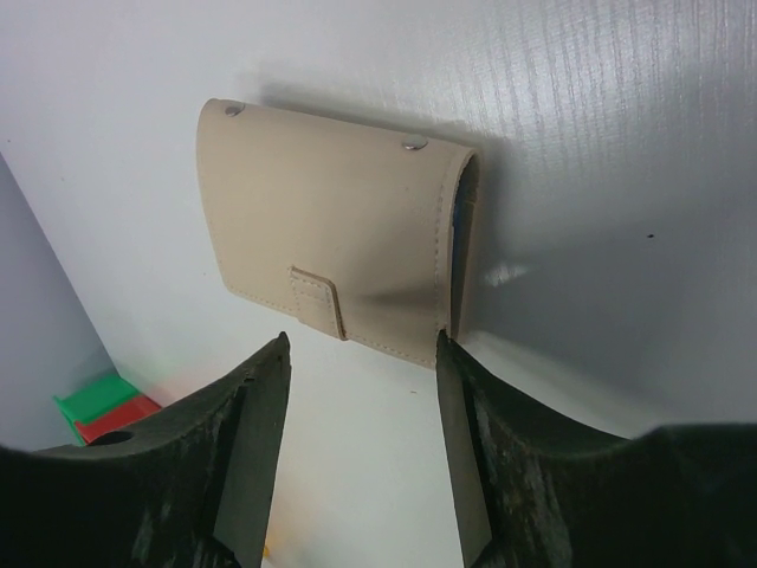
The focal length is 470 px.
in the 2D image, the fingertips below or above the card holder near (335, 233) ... below
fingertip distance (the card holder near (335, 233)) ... 4 centimetres
